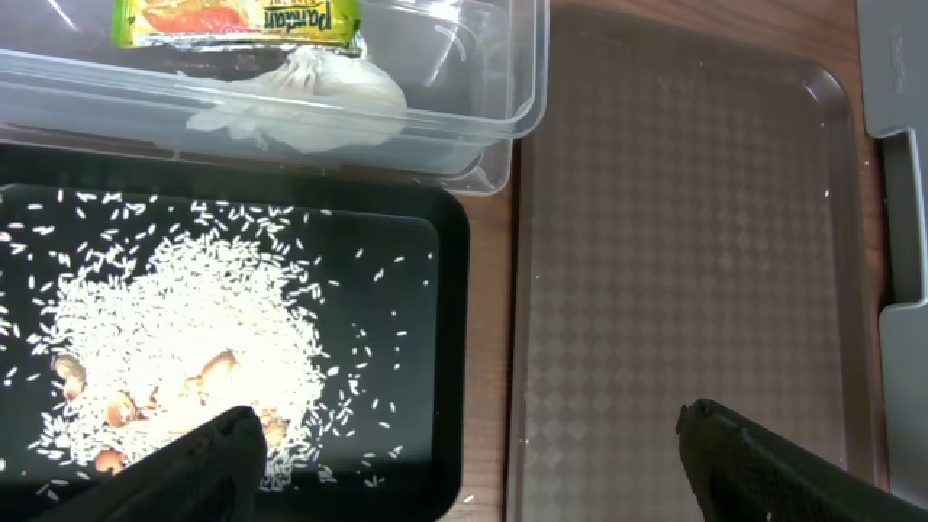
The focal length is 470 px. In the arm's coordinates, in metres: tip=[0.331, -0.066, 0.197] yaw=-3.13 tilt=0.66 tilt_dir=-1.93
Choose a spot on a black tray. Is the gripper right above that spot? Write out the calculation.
Black tray: at (387, 219)
Going straight down, the gripper lands at: (376, 364)
Gap right in the picture ~ 0.005 m
Gap up in the picture ~ 0.092 m
Picture right, in the arm's axes = (cos(yaw), sin(yaw)) = (cos(-3.13), sin(-3.13)) = (-1.000, -0.012)
Picture up, in the arm's axes = (-sin(yaw), cos(yaw)) = (0.012, -1.000)
Move = gap right * picture right + gap up * picture up = 0.005 * (-1.000, -0.012) + 0.092 * (0.012, -1.000) = (-0.004, -0.092) m
Goal = tip + move = (0.331, -0.066) + (-0.004, -0.092) = (0.327, -0.158) m
Distance to move = sqrt((-0.004)**2 + (-0.092)**2) = 0.092 m
Lined up (within 0.02 m)? 0.092 >= 0.02, so no
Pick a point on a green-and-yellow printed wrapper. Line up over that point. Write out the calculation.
Green-and-yellow printed wrapper: at (152, 22)
Going straight down, the gripper lands at: (376, 364)
Gap right in the picture ~ -0.134 m
Gap up in the picture ~ 0.193 m
Picture right, in the arm's axes = (cos(yaw), sin(yaw)) = (cos(-3.13), sin(-3.13)) = (-1.000, -0.012)
Picture up, in the arm's axes = (-sin(yaw), cos(yaw)) = (0.012, -1.000)
Move = gap right * picture right + gap up * picture up = -0.134 * (-1.000, -0.012) + 0.193 * (0.012, -1.000) = (0.136, -0.191) m
Goal = tip + move = (0.331, -0.066) + (0.136, -0.191) = (0.467, -0.257) m
Distance to move = sqrt(0.136**2 + (-0.191)**2) = 0.234 m
Lined up before the move (within 0.02 m)? 0.234 >= 0.02, so no
